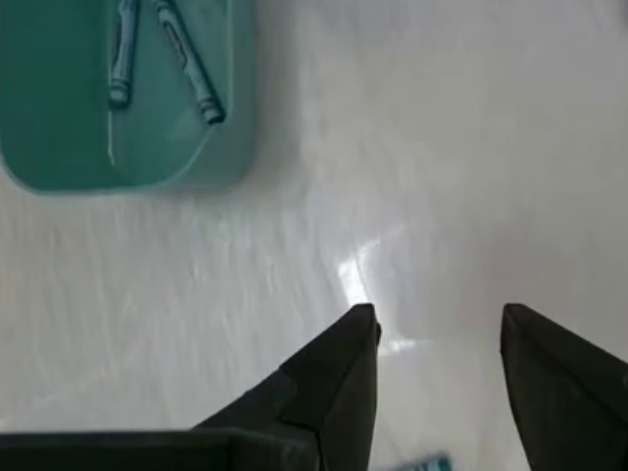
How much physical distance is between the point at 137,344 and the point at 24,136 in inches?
4.56

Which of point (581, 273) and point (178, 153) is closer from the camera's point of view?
point (581, 273)

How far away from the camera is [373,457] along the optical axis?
0.781 feet

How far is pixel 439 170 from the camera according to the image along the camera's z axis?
237mm

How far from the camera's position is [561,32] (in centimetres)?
22.1

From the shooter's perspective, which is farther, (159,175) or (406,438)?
(159,175)

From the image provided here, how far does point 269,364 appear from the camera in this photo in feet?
0.856

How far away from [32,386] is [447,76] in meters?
0.284

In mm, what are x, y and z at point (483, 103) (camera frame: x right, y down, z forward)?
(80, -62, 232)

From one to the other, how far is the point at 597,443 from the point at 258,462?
1.79 inches

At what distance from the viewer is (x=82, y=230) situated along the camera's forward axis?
0.308 meters

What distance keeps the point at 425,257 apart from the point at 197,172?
10.9 cm

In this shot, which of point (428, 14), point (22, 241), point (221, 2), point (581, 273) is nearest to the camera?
point (581, 273)

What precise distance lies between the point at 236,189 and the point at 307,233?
4.6 cm

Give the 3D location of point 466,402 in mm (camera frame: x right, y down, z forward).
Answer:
(70, 76, 224)

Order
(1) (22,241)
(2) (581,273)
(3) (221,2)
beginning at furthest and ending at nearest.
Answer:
1. (1) (22,241)
2. (3) (221,2)
3. (2) (581,273)

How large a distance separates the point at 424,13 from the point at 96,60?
0.177 meters

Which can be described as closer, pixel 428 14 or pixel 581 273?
pixel 581 273

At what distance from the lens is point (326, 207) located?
0.841 feet

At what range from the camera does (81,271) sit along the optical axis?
30.6cm

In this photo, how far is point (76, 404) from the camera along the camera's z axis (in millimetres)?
301

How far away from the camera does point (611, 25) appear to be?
0.213 metres

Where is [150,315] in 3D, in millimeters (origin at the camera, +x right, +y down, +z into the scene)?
(-86, 43, 288)
